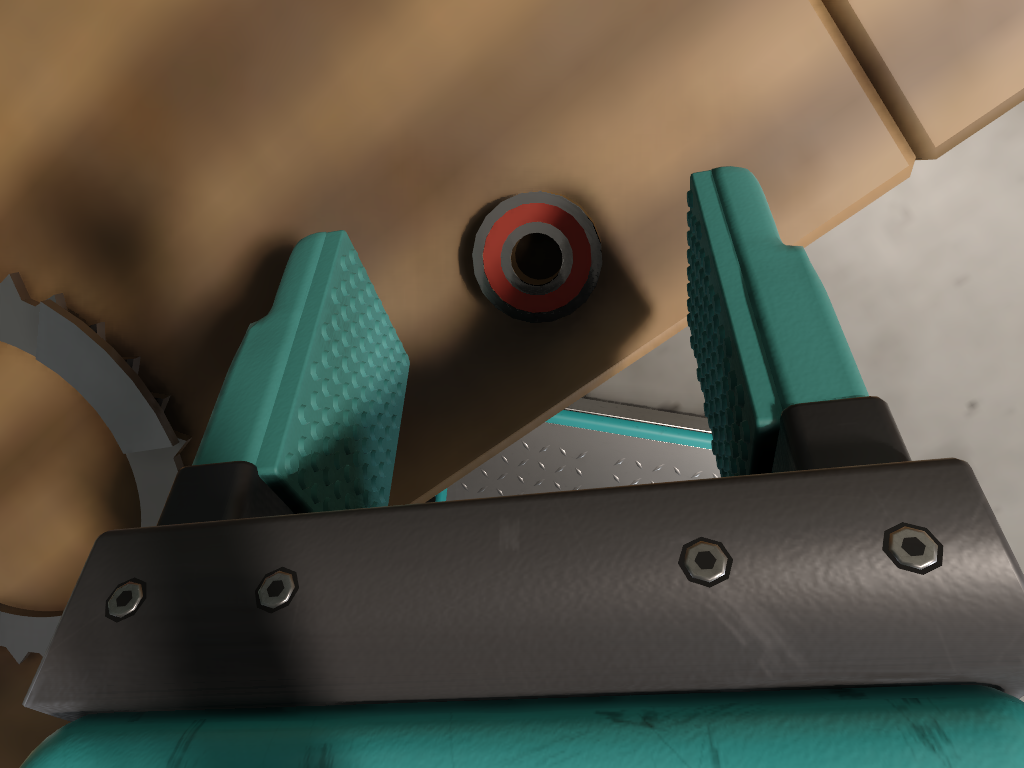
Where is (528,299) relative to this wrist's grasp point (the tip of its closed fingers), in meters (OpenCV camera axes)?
(0.000, 0.001, 0.026)

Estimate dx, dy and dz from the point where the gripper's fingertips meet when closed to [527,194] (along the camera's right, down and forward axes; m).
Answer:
(0.000, -0.022, 0.018)

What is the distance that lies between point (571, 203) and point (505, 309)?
0.029 m

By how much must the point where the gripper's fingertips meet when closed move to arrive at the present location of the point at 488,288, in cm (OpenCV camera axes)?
(-0.9, -0.2, 2.6)

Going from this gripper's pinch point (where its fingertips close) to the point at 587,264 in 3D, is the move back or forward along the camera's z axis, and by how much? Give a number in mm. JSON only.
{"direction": "forward", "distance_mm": 21}

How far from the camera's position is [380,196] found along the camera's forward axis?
16.0 centimetres

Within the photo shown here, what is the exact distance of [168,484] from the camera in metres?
0.189

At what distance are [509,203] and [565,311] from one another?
1.09 inches

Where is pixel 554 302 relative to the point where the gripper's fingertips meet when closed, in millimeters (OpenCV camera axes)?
(7, 1, 25)

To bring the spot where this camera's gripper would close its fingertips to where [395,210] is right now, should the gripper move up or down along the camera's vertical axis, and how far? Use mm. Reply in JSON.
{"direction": "up", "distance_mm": 22}

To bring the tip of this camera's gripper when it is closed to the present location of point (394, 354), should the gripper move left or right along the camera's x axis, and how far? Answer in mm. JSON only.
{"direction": "left", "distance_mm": 28}

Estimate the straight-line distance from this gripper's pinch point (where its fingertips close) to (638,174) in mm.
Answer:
43

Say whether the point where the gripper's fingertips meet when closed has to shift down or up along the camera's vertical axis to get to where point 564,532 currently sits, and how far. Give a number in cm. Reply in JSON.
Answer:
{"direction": "down", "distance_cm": 3.5}

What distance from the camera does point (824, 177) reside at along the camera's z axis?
146 mm

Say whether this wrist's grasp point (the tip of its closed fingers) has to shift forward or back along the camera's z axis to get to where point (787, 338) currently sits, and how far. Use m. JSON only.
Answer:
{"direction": "back", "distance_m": 0.047}

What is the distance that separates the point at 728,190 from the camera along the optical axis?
10.4cm

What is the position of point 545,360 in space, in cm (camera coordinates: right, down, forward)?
(0.8, -0.6, 16.7)

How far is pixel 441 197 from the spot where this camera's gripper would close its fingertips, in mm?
43

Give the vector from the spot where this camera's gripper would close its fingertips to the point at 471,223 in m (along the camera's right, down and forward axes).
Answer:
(-0.013, -0.018, 0.029)

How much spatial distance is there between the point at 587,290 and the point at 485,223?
1.10 inches
